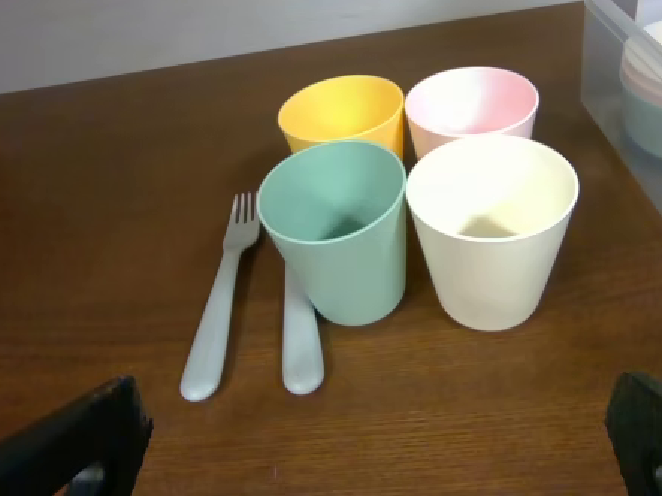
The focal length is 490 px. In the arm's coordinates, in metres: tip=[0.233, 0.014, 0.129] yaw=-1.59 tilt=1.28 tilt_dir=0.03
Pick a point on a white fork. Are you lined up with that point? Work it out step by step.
White fork: at (206, 354)
Spot straight below the gripper: below the image
Offset right in the image ≈ -0.119 m
Offset up in the image ≈ 0.102 m
Image right, in the arm's axes = (cos(yaw), sin(yaw)) = (cos(-1.59), sin(-1.59)) = (-0.019, -1.000)
Image up, in the arm's axes = (-sin(yaw), cos(yaw)) = (1.000, -0.019)
Move = offset right · image right + offset up · image up = -0.119 · (-0.019, -1.000) + 0.102 · (1.000, -0.019) = (0.104, 0.117) m
Target = tip + move = (0.233, 0.014) + (0.104, 0.117) = (0.337, 0.131) m
Length of the move = √(0.104² + 0.117²) = 0.157 m
Lined up (within 0.02 m)? 0.157 ≥ 0.02, so no
